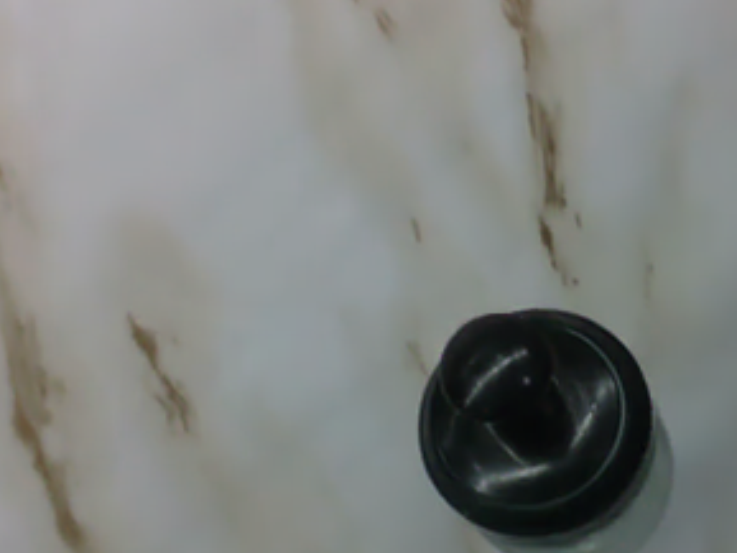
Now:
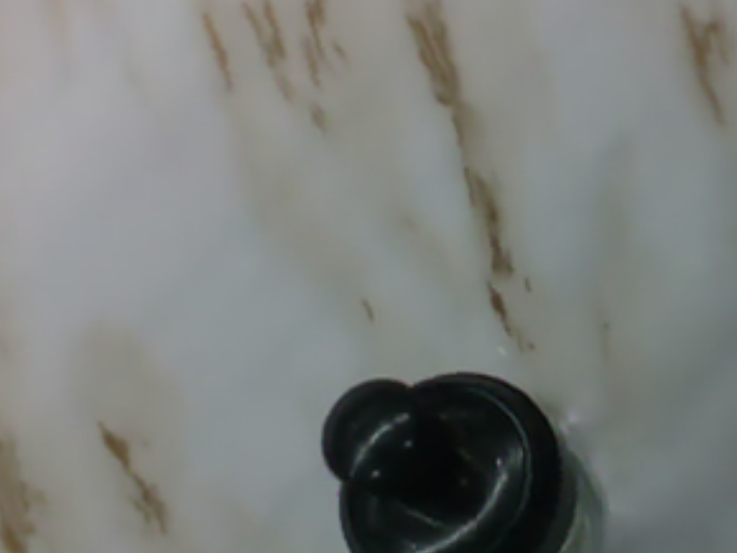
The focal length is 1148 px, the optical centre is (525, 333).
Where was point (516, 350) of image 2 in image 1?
[560, 284]
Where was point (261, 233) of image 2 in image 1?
[314, 138]
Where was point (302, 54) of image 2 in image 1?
out of view
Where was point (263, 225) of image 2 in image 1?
[317, 130]
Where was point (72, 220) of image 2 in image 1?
[117, 102]
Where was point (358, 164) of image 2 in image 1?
[421, 78]
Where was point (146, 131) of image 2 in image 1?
[203, 17]
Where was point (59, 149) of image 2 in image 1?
[109, 24]
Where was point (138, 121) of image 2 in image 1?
[196, 5]
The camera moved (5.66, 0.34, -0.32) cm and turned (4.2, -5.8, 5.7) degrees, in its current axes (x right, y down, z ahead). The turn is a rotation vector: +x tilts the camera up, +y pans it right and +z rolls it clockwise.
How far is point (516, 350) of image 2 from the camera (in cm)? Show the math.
In image 1: (560, 284)
Lens distortion: small
Without the rotation = (560, 284) rotated by (-4.2, 5.8, -5.7) degrees = (676, 359)
Parallax in x = 676 - 516 = 160 px
Pixels from centre = 676 - 525 = 151 px
Depth = (focal length * move right - pixels from centre * move ahead) / parallax = (1148 * 5.66 - 151 * (-0.32)) / 160 = (6497.68 - (-48.32)) / 160 = 6546 / 160 = 40.9 cm
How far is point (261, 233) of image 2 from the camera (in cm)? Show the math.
In image 1: (314, 138)
Lens distortion: small
Without the rotation = (314, 138) rotated by (-4.2, 5.8, -5.7) degrees = (420, 241)
Parallax in x = 420 - 261 = 159 px
Pixels from centre = 420 - 525 = -105 px
Depth = (focal length * move right - pixels from centre * move ahead) / parallax = (1148 * 5.66 - (-105) * (-0.32)) / 159 = (6497.68 - 33.6) / 159 = 6464.08 / 159 = 40.7 cm
